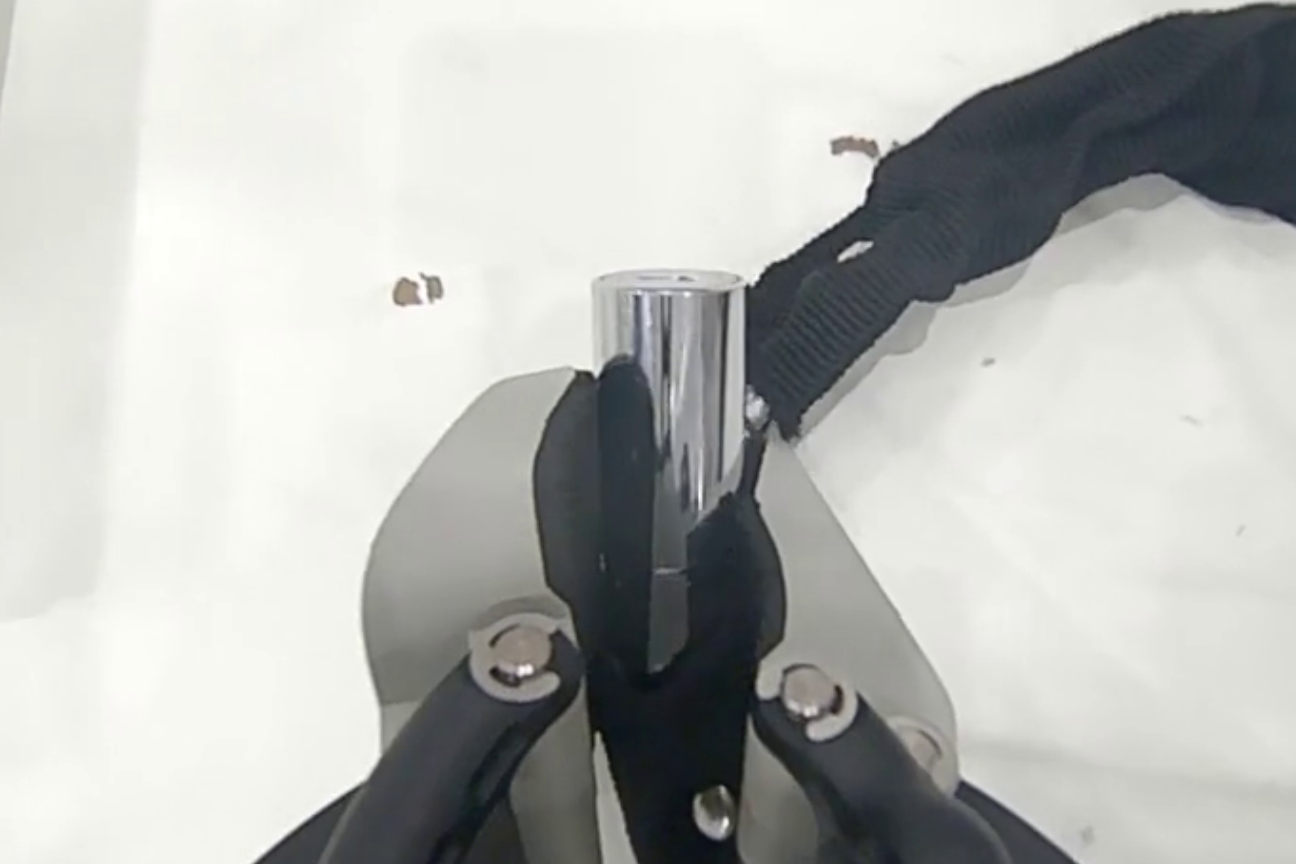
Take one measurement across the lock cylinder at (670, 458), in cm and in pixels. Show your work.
Real size ~ 3.6 cm
Edges: (665, 268), (673, 565)
Size in pixels = sqrt((673 - 665)**2 + (565 - 268)**2) = 297 px
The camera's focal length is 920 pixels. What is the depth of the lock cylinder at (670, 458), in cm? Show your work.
Distance from the camera = focal length * real size / size in pixels = 920 * 3.6 / 297 = 11.2 cm
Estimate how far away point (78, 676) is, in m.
0.154
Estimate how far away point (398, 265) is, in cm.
16.3
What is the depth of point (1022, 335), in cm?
14.5
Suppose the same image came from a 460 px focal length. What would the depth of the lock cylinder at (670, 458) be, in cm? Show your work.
Distance from the camera = focal length * real size / size in pixels = 460 * 3.6 / 297 = 5.6 cm
